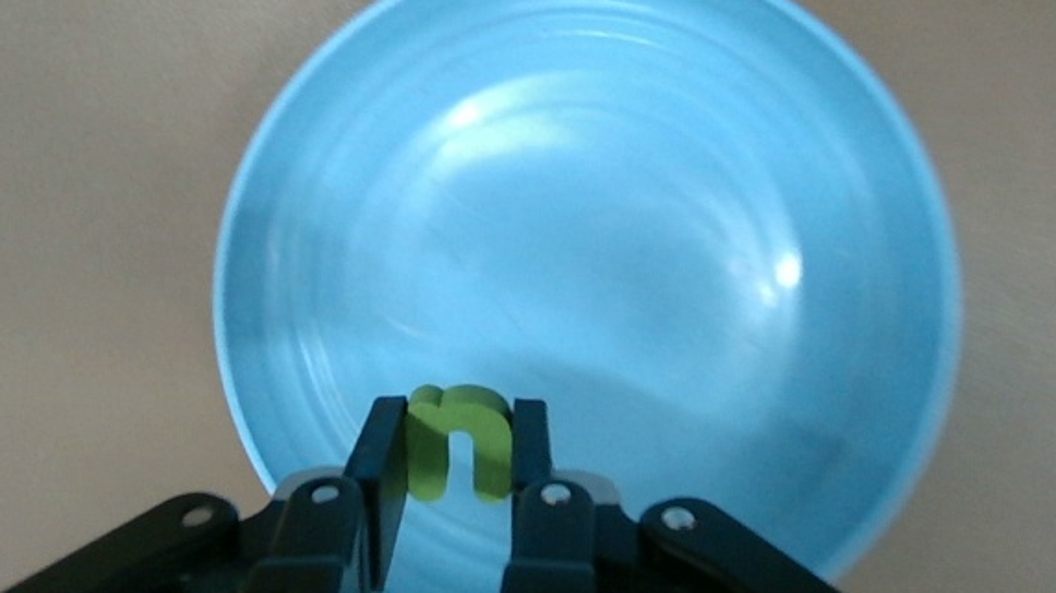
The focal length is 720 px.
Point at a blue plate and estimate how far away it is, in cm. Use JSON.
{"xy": [589, 178], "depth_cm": 20.9}
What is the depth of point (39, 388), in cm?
22.8
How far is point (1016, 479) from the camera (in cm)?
21.7
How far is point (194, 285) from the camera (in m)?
0.223
